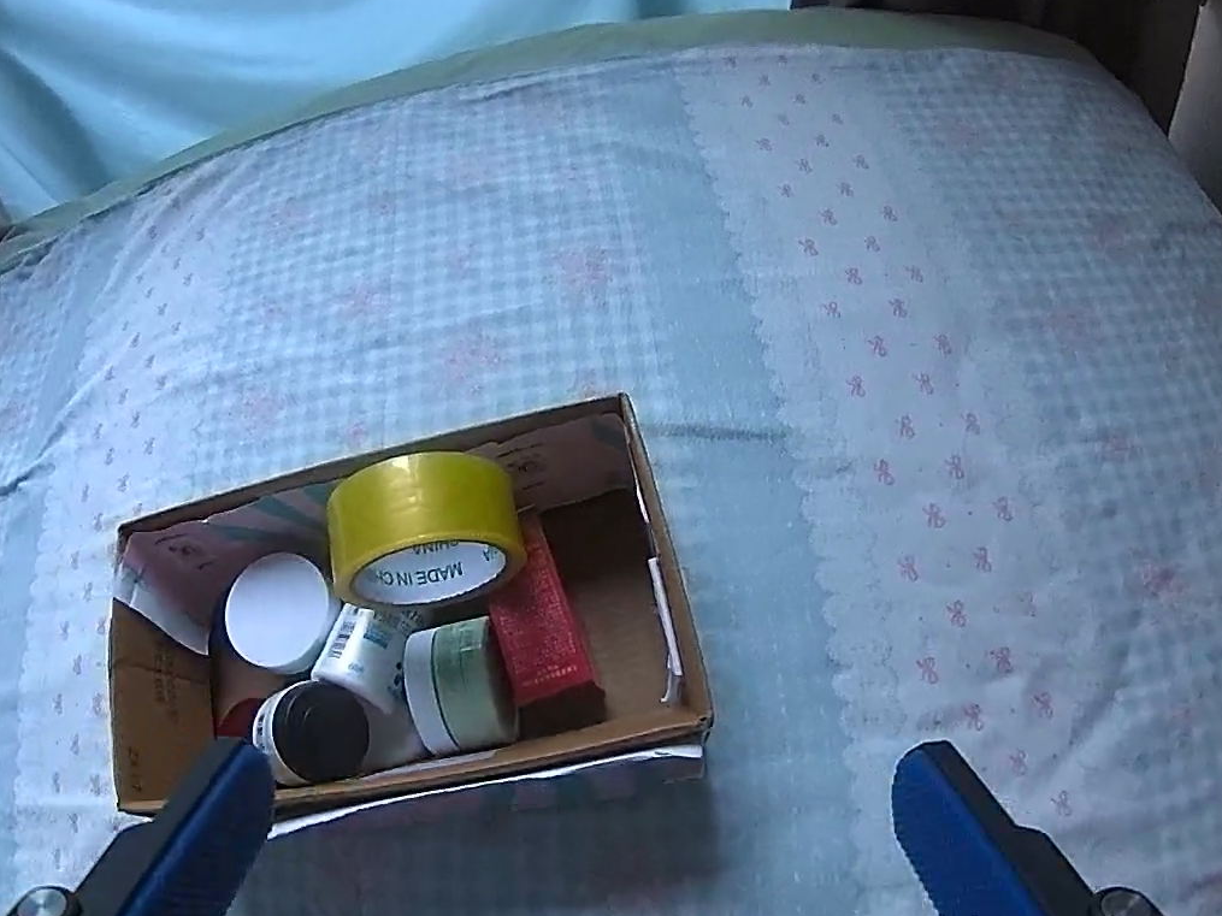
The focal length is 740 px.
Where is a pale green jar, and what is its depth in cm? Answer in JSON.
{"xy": [455, 687], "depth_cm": 34.5}
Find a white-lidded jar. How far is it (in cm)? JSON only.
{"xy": [277, 607], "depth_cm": 38.7}
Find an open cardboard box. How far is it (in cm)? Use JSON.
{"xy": [689, 668], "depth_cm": 30.5}
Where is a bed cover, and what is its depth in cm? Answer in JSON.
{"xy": [996, 441], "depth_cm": 40.5}
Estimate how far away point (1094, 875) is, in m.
0.300
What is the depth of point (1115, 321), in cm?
41.1
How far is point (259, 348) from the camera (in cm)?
53.0
